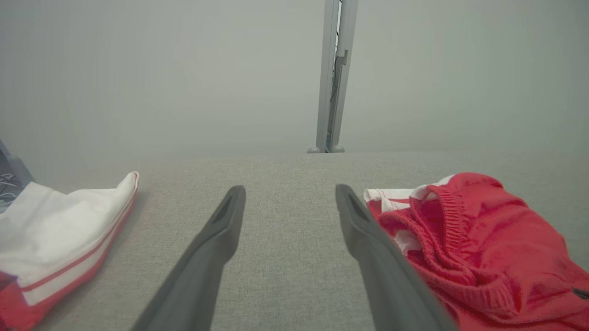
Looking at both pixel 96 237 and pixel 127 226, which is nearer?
pixel 96 237

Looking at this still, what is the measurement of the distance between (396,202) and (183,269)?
229 millimetres

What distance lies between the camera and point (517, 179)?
0.32 metres

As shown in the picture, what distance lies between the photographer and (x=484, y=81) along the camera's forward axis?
0.59m

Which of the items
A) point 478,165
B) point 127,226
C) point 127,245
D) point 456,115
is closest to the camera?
point 127,245

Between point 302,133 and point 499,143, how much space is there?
2.067 feet

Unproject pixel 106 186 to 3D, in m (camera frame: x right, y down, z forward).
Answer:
(-0.267, 0.015, 0.312)

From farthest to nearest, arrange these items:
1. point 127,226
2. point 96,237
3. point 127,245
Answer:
point 127,226
point 127,245
point 96,237

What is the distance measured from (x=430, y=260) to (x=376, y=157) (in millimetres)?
250

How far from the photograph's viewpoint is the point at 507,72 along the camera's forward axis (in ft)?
1.91

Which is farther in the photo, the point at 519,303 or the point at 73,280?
the point at 73,280

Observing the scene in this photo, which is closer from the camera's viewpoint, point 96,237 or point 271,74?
point 96,237

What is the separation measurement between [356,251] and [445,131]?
0.76 m

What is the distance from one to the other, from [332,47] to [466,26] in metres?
0.33

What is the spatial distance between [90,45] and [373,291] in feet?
2.51

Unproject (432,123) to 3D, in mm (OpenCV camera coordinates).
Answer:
(409, -155, 666)

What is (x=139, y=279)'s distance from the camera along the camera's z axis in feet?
0.61

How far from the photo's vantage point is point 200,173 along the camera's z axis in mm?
338

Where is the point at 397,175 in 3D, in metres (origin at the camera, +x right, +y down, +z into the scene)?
(0.147, 0.000, 0.324)

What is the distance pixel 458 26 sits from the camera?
52.5cm

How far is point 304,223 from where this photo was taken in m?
0.24

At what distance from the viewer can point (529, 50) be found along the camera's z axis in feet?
1.80

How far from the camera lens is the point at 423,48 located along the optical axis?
551mm
